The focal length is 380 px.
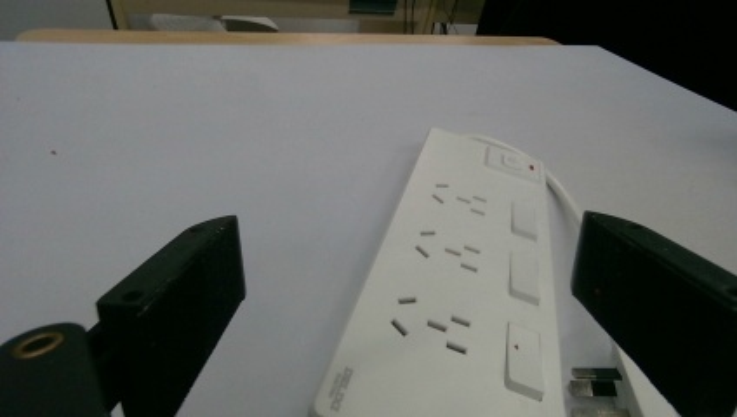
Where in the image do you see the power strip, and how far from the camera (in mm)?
[464, 277], 175 mm

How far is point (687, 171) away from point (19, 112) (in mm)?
541

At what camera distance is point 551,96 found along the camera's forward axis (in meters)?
0.434

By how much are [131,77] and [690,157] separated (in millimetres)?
526

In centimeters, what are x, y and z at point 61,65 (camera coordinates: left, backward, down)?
(24.8, -30.3, -11.6)

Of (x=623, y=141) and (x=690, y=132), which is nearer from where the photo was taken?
(x=623, y=141)

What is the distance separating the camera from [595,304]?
0.090m

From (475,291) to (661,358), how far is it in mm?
97

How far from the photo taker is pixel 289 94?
0.329 meters

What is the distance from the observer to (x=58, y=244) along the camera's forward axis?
179 millimetres

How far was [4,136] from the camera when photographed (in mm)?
229

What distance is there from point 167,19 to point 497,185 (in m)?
1.838

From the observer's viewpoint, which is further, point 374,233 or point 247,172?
point 247,172

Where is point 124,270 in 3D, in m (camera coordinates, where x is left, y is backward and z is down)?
(0.113, -0.174, 0.028)

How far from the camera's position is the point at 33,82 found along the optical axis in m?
0.278

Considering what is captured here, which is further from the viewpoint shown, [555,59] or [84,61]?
[555,59]

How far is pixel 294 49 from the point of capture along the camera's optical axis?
40.7cm

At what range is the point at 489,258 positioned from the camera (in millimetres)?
187
